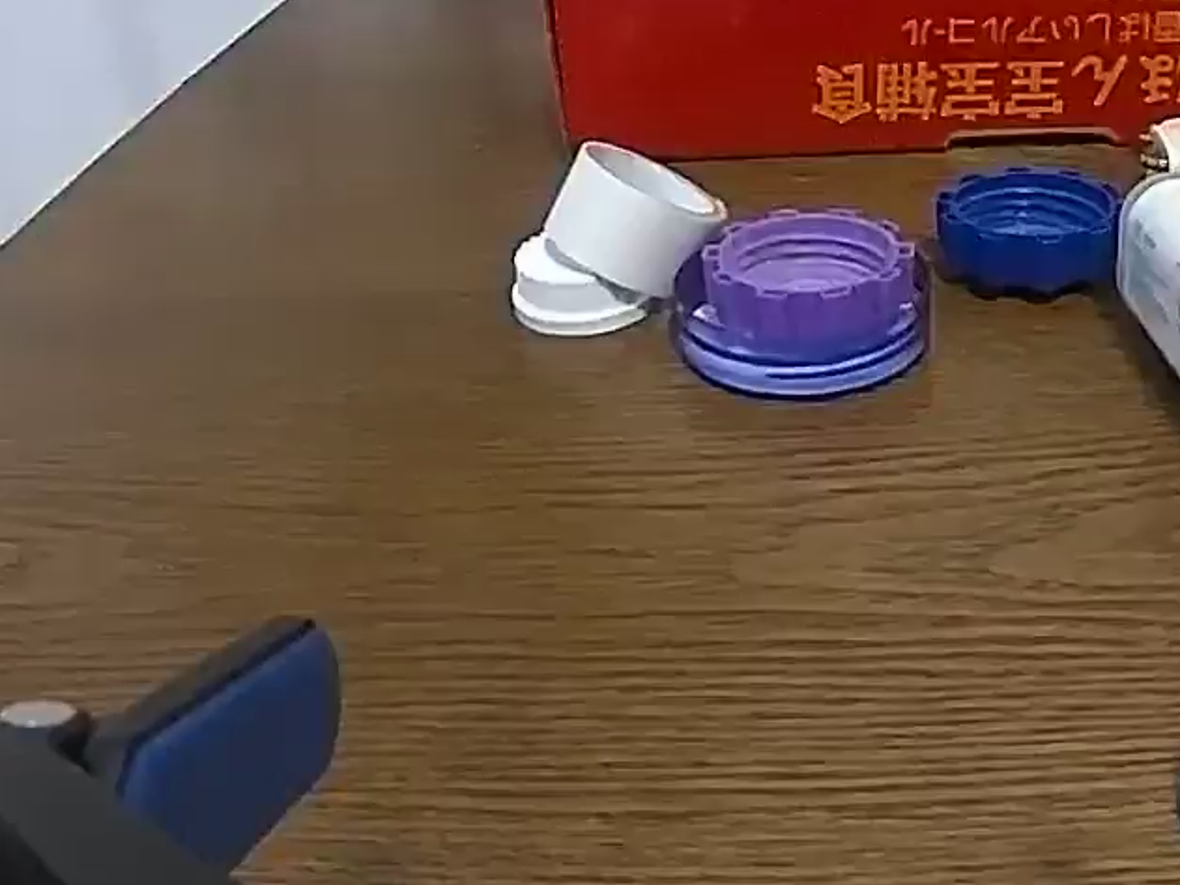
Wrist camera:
### 4 inches of clearance, enough for the purple lid at pixel (799,281)?
yes

### Estimate the distance from the camera to the blue lid at pixel (1018,231). [inches] A rough figure will do. Say it as you would aloud.
fifteen inches

### Please tell me the depth of the purple lid at pixel (799,281) as seen from the camera. [inches] A rough figure will do. Say it as you would aloud.
fourteen inches

